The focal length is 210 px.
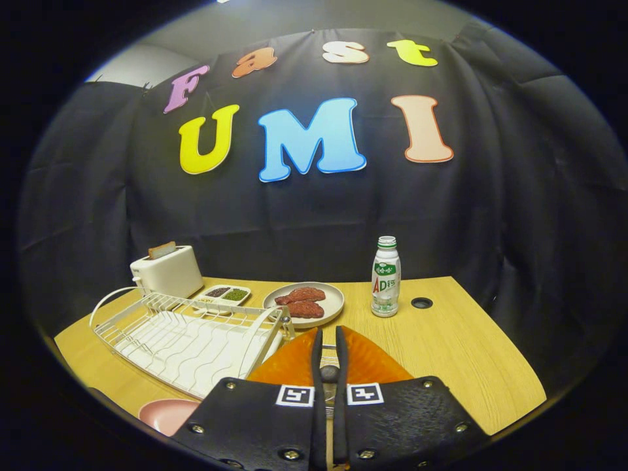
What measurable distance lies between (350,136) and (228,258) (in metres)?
0.635

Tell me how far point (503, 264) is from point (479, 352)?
523 millimetres

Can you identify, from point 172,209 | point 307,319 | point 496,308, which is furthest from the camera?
point 172,209

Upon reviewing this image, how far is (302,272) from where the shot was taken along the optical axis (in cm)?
69.8

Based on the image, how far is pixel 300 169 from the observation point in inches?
25.17

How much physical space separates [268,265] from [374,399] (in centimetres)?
69.2

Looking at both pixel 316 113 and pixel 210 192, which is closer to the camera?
pixel 316 113

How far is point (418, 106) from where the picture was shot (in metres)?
0.520

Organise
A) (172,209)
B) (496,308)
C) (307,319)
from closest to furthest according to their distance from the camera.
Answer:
(307,319) < (496,308) < (172,209)

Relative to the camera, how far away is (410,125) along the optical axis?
1.779ft

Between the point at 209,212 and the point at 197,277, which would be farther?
the point at 209,212

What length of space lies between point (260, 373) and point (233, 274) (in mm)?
738

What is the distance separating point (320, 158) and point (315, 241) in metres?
0.295

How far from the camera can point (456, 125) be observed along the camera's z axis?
0.503m

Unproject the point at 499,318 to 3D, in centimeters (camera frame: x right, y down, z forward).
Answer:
(68.0, 35.0, 50.7)

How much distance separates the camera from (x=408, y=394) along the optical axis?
52 mm

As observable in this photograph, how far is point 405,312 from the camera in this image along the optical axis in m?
0.435

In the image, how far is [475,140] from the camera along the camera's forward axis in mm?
496

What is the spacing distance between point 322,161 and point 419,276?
519mm

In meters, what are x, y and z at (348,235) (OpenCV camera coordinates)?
(0.104, 0.001, 0.646)

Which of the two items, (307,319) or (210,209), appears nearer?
(307,319)

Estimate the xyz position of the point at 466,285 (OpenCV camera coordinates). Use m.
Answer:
(0.535, 0.199, 0.600)

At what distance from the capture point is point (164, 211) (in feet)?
2.518
